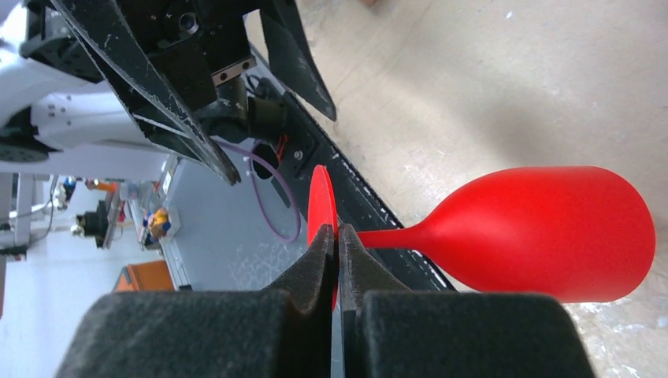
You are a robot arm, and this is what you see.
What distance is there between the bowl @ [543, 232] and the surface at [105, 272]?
113.1 in
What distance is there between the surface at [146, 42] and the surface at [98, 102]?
11.5 in
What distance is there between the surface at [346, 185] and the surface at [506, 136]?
8.1 in
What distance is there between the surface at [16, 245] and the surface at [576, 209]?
48.9 in
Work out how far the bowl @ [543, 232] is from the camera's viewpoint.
6.4 in
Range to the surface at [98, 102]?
16.9 in
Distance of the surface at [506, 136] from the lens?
12.6 in
